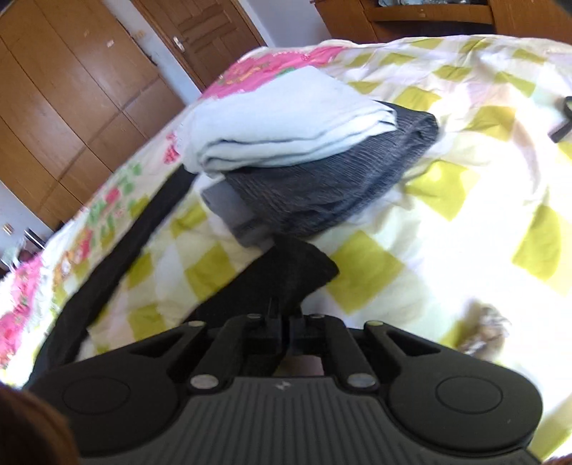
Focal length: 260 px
The estimated depth of the point at (449, 267) from the camera is 0.16 m.
Relative to the camera, the point at (111, 302) sits at a depth of 0.34 m.
The point at (386, 163) lies at a distance from the point at (441, 115) of about 0.12 m.
The estimated depth of the point at (201, 121) from the camera is 0.24 m.
Of the point at (98, 67) and the point at (441, 115), nearest the camera position is the point at (441, 115).
